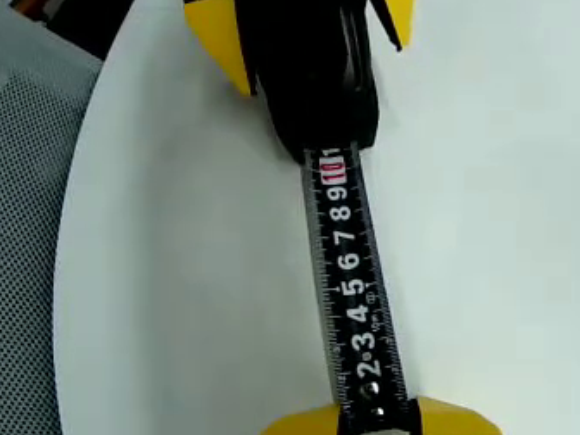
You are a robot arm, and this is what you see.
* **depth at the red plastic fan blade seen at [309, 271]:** Red plastic fan blade not found
